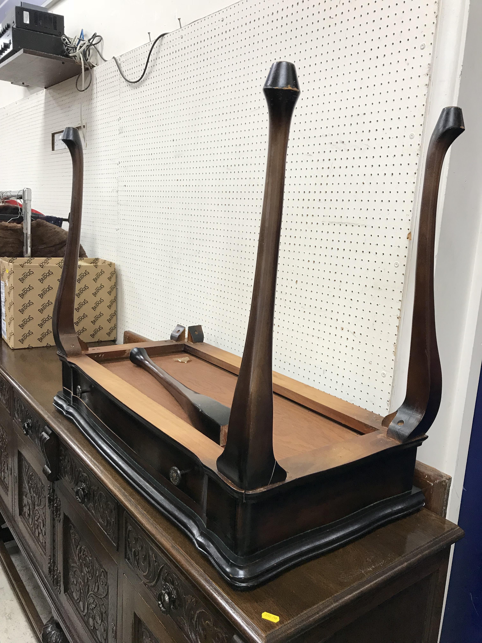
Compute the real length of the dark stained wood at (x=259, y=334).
0.7 meters
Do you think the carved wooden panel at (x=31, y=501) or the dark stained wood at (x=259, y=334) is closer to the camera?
the dark stained wood
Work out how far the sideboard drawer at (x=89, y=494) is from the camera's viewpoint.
1.4 meters
